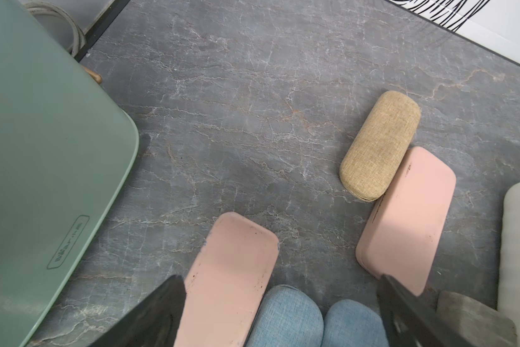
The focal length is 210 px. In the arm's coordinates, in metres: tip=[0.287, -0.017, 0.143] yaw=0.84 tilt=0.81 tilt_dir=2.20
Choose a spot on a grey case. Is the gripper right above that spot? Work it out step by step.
Grey case: at (468, 315)
Spot straight below the gripper: (257, 259)
Offset right in the picture ≈ 0.219 m
Offset up in the picture ≈ -0.054 m
Picture right, in the arm's axes = (cos(yaw), sin(yaw)) = (cos(0.84), sin(0.84)) = (0.667, 0.745)
Picture up, in the arm's axes = (-sin(yaw), cos(yaw)) = (-0.745, 0.667)
Move = offset right × picture right + offset up × picture up = 0.219 × (0.667, 0.745) + (-0.054) × (-0.745, 0.667) = (0.186, 0.127) m
Goal = tip + move = (0.287, -0.017) + (0.186, 0.127) = (0.473, 0.110) m
Length of the move = √(0.186² + 0.127²) = 0.225 m
Lined up (within 0.02 m)? 0.225 ≥ 0.02, so no
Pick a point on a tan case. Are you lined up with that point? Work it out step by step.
Tan case: at (380, 145)
Spot straight below the gripper: (257, 259)
Offset right in the picture ≈ 0.145 m
Offset up in the picture ≈ 0.118 m
Picture right, in the arm's axes = (cos(yaw), sin(yaw)) = (cos(0.84), sin(0.84)) = (0.667, 0.745)
Picture up, in the arm's axes = (-sin(yaw), cos(yaw)) = (-0.745, 0.667)
Move = offset right × picture right + offset up × picture up = 0.145 × (0.667, 0.745) + 0.118 × (-0.745, 0.667) = (0.009, 0.187) m
Goal = tip + move = (0.287, -0.017) + (0.009, 0.187) = (0.296, 0.170) m
Length of the move = √(0.009² + 0.187²) = 0.187 m
Lined up (within 0.02 m)? 0.187 ≥ 0.02, so no
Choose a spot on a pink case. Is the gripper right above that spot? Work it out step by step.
Pink case: at (409, 214)
Spot straight below the gripper: (257, 259)
Offset right in the picture ≈ 0.171 m
Offset up in the picture ≈ 0.041 m
Picture right, in the arm's axes = (cos(yaw), sin(yaw)) = (cos(0.84), sin(0.84)) = (0.667, 0.745)
Picture up, in the arm's axes = (-sin(yaw), cos(yaw)) = (-0.745, 0.667)
Move = offset right × picture right + offset up × picture up = 0.171 × (0.667, 0.745) + 0.041 × (-0.745, 0.667) = (0.084, 0.155) m
Goal = tip + move = (0.287, -0.017) + (0.084, 0.155) = (0.371, 0.138) m
Length of the move = √(0.084² + 0.155²) = 0.176 m
Lined up (within 0.02 m)? 0.176 ≥ 0.02, so no
